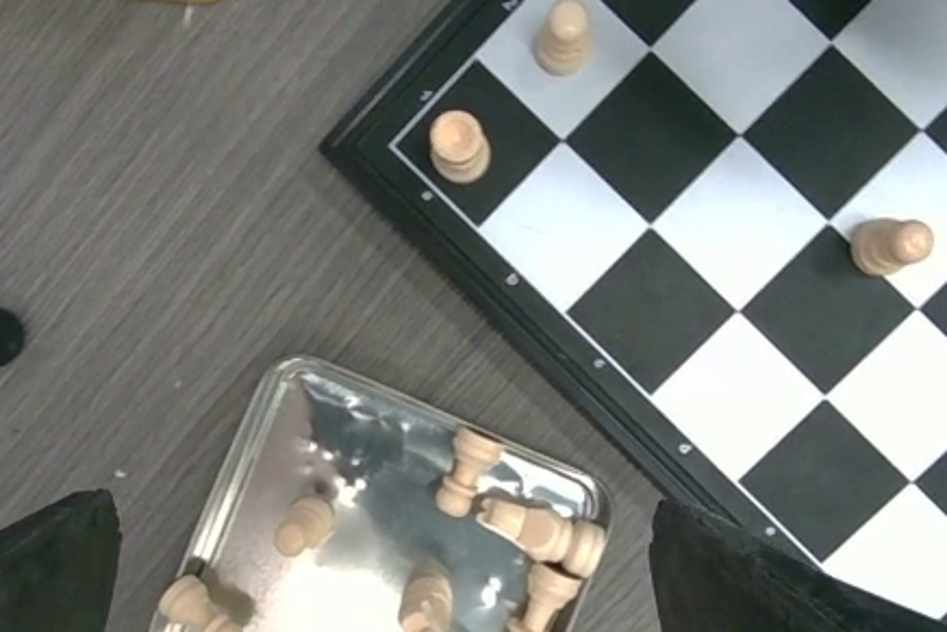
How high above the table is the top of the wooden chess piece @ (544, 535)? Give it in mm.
19mm
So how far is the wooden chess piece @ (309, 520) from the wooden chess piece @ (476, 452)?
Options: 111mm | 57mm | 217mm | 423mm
57mm
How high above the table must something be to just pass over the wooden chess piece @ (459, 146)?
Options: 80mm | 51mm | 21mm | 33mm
51mm
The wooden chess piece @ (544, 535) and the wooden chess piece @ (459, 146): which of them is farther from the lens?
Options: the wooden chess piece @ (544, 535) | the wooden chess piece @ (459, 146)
the wooden chess piece @ (544, 535)
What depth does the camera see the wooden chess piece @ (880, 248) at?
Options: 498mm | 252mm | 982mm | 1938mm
252mm
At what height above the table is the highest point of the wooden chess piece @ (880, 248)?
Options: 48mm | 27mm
48mm
